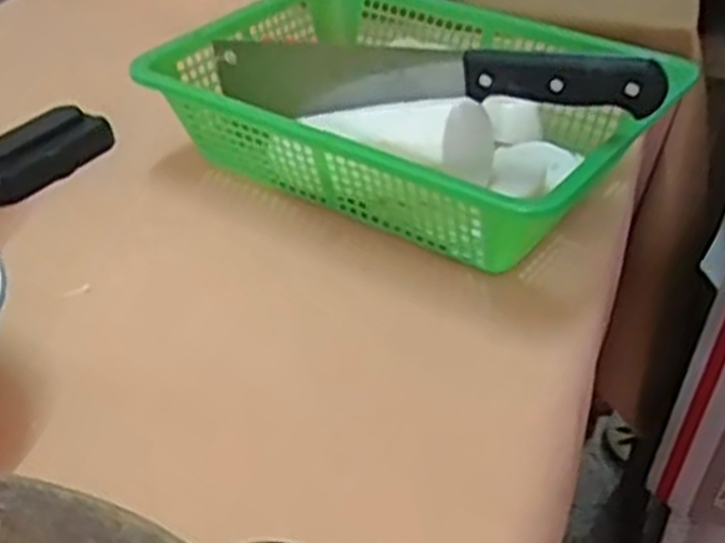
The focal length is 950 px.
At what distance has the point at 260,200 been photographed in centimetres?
62.9

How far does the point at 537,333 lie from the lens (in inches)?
20.58

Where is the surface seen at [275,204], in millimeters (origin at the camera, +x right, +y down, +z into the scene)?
(-57, -43, 626)

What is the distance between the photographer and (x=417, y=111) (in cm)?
55.4

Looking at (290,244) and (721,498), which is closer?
(290,244)

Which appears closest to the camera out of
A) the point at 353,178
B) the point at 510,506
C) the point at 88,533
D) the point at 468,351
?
the point at 88,533

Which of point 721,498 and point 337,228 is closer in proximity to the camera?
point 337,228

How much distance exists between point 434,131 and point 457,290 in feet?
0.297

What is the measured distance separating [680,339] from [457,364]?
0.453 metres

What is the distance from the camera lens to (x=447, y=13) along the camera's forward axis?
2.365 ft

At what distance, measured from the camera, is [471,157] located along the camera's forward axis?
0.568 meters

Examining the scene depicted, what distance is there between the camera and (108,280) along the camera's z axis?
21.65 inches

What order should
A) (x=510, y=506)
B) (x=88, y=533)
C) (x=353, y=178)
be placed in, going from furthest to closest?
(x=353, y=178) → (x=510, y=506) → (x=88, y=533)

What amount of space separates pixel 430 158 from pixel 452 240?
4.9cm

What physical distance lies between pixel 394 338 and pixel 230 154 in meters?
0.195

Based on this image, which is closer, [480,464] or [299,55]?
[480,464]

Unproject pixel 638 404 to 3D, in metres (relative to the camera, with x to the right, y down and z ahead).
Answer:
(0.265, 0.129, 0.920)

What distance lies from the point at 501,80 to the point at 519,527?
0.844 ft

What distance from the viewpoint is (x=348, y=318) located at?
533mm

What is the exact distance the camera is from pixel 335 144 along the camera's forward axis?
0.544 meters

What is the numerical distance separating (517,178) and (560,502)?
0.233m

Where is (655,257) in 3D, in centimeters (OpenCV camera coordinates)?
(26.0, -1.1, 85.8)

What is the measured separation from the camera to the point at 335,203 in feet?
1.987
